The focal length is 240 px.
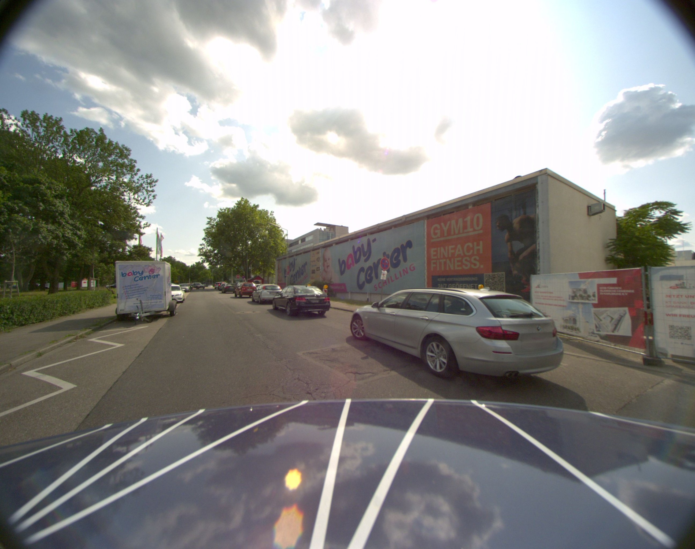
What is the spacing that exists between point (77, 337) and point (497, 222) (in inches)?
755

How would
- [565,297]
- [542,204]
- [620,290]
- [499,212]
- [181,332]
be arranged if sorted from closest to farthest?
[620,290]
[565,297]
[181,332]
[542,204]
[499,212]

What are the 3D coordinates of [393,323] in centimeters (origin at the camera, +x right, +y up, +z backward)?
(93, -97, -510)

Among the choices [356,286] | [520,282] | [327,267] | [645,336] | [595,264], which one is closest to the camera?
[645,336]

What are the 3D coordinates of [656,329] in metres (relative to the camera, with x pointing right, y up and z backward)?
(6.21, -1.05, -4.93)

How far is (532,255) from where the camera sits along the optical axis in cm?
1293

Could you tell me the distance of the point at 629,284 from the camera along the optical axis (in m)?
5.35

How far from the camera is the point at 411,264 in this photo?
20274mm

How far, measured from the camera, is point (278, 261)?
5414 centimetres

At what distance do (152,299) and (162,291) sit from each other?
1.45 feet

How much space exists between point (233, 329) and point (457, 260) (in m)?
14.4

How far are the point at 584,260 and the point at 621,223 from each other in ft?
27.1

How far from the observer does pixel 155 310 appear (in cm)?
1027

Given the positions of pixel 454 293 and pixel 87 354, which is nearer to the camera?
pixel 87 354

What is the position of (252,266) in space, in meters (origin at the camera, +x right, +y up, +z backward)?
(-25.98, 2.83, -65.66)

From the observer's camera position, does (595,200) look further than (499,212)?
Yes

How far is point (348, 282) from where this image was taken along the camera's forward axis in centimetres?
2867

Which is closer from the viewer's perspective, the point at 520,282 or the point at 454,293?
the point at 520,282

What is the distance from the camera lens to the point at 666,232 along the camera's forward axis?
16.5 meters

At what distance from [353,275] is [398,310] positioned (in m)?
22.2

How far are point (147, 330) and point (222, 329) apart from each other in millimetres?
2748

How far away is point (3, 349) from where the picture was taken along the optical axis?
6.14 meters

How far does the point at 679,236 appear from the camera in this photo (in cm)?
1630
